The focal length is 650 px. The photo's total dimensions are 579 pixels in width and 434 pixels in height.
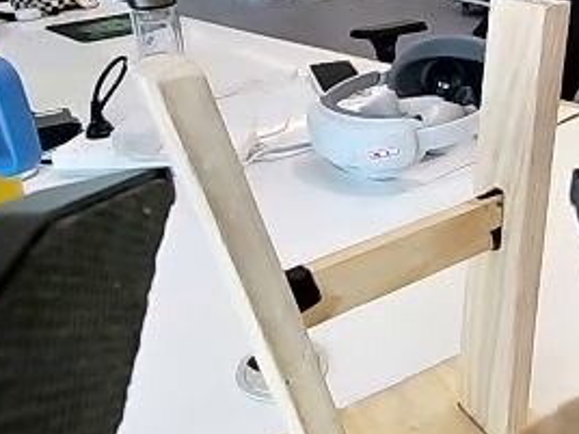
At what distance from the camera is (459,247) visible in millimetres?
269

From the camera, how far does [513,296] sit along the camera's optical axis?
0.924 feet

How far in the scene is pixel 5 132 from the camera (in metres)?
0.554

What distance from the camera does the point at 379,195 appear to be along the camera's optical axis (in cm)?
64.6

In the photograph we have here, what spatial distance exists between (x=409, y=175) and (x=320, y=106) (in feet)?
0.397

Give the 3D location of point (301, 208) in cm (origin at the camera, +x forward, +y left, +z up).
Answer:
(64.3, -1.2, 0.9)

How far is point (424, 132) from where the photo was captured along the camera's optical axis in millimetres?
646

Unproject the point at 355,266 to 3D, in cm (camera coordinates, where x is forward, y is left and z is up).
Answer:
(25.8, -2.6, -1.9)

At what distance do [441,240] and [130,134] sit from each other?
1.749ft

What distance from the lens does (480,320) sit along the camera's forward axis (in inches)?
11.99

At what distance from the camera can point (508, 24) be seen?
9.74 inches

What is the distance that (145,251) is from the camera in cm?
9.6

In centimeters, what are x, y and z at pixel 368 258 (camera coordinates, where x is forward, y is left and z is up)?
(25.9, -3.1, -1.6)

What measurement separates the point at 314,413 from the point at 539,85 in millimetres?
149

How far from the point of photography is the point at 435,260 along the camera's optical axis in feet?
0.881

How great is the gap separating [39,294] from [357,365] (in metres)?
0.376
